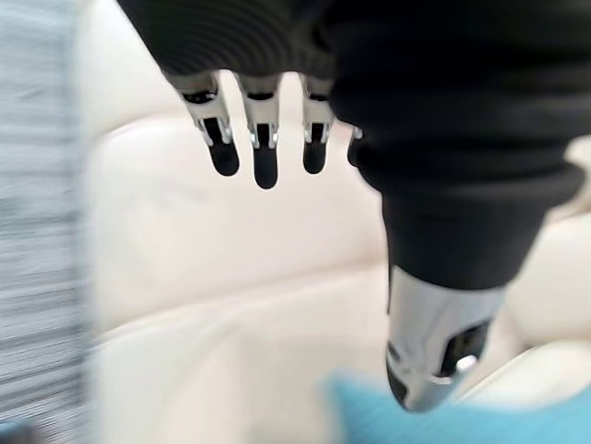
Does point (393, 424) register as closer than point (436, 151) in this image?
No

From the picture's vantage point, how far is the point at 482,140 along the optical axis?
4.9cm

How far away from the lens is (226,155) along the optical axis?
165 mm

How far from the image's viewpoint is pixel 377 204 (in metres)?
0.448

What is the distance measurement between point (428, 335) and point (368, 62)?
0.057 metres

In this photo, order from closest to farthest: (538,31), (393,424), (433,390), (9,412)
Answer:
(538,31)
(433,390)
(393,424)
(9,412)

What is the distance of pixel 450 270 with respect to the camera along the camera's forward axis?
5.9 centimetres

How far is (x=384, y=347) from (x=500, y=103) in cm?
35.2

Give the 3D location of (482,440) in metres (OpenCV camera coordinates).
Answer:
(0.112, 0.131, 0.176)

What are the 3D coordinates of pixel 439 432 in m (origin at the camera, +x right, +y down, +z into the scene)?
(0.087, 0.128, 0.178)

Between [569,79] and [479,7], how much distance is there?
0.059 feet

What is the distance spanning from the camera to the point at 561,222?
517 millimetres

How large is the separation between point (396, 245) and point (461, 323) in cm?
2.1

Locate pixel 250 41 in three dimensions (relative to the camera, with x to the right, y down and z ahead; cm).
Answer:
(-0.9, -3.7, 6.4)

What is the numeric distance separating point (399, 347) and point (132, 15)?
0.094 meters

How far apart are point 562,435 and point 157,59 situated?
0.217 metres

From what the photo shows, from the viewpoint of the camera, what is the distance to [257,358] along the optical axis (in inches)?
10.06

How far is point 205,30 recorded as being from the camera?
6.3cm

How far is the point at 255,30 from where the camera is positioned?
62 mm

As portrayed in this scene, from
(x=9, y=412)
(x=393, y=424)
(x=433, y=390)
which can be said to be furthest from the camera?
(x=9, y=412)

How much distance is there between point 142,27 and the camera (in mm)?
66

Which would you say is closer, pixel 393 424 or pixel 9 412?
pixel 393 424

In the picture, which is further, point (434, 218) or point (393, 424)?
point (393, 424)
